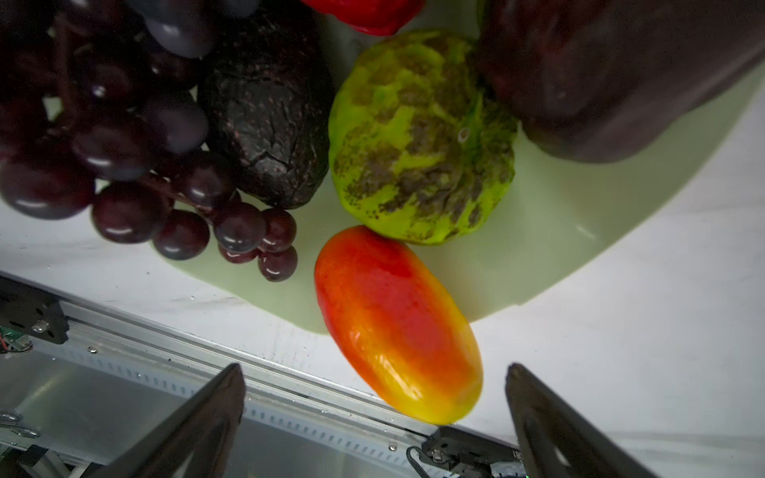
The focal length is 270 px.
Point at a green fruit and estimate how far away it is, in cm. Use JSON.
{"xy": [422, 136], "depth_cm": 7.8}
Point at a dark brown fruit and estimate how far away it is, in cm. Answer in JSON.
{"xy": [268, 116], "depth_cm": 9.3}
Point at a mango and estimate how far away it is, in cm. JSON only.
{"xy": [397, 326], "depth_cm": 8.6}
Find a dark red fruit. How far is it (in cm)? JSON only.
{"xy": [612, 74], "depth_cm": 4.8}
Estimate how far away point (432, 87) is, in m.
0.078
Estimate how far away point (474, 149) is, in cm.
8.5
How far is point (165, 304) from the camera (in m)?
0.243
